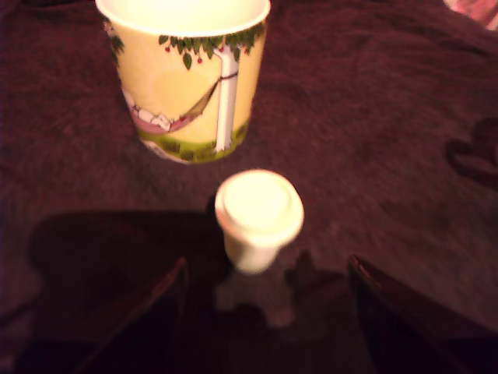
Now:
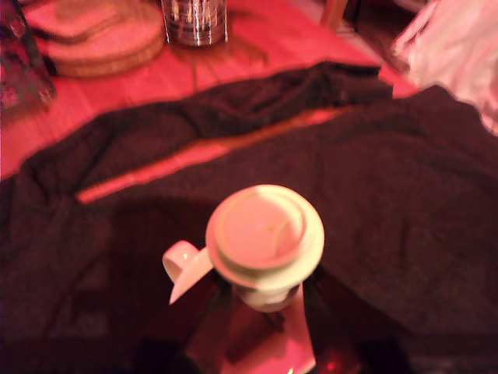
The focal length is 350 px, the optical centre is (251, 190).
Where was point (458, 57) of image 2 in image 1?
out of view
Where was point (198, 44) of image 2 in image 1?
out of view
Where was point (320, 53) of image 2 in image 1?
out of view
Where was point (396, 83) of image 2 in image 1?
out of view
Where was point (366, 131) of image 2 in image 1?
out of view
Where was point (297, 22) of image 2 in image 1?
out of view
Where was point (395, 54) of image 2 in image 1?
out of view
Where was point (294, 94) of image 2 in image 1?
out of view
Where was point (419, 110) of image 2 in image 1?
out of view
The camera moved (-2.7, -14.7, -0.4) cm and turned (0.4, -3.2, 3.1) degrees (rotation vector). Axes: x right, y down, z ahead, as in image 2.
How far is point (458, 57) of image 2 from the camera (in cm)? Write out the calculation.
Same point in image 1: out of view, so can't triangulate
Depth by eye ≈ 53.9 cm
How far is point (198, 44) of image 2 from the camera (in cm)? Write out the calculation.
Same point in image 1: out of view, so can't triangulate
Depth by eye ≈ 48.8 cm
